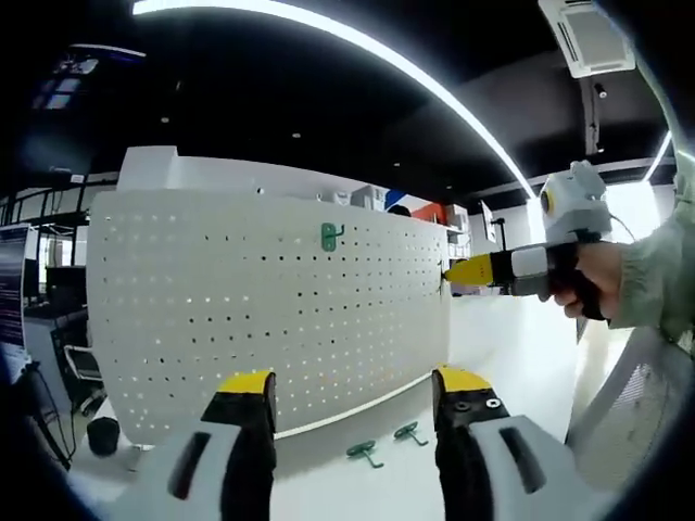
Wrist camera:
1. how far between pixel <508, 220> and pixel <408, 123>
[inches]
About 158.4 in apart.
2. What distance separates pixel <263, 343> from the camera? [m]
About 0.281 m.
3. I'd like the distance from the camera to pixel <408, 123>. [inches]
95.2 in.
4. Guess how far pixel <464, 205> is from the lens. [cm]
Roughly 488.7 cm from the viewpoint.
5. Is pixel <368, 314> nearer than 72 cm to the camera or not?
yes
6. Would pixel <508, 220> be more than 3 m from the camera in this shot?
yes
